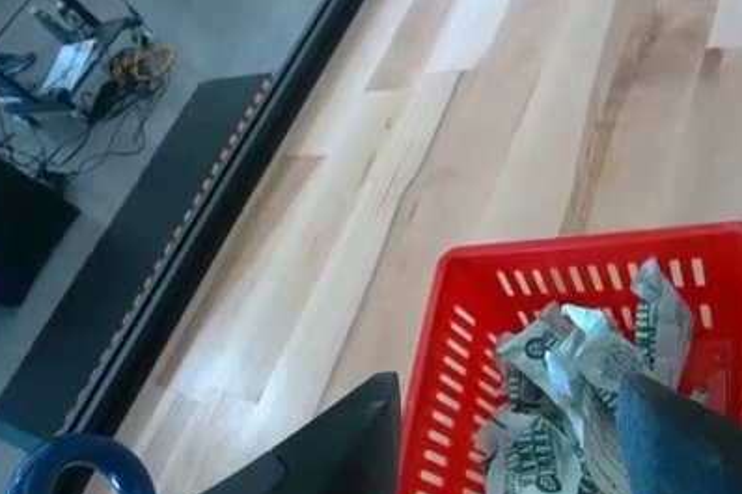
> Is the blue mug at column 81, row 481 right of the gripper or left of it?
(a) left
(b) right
a
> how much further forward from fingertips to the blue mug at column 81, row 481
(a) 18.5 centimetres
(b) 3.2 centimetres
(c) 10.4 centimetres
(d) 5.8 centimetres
a
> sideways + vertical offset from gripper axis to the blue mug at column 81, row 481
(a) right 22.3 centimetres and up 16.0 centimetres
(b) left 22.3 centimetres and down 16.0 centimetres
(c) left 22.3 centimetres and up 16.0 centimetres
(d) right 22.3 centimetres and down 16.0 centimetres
b
